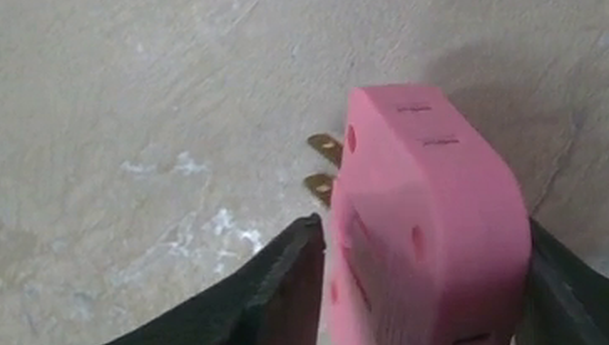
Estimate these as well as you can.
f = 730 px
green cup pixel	not in frame
nearer the camera, the pink plug adapter near (425,272) or pixel (332,262)	the pink plug adapter near (425,272)
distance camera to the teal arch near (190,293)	no teal arch in view
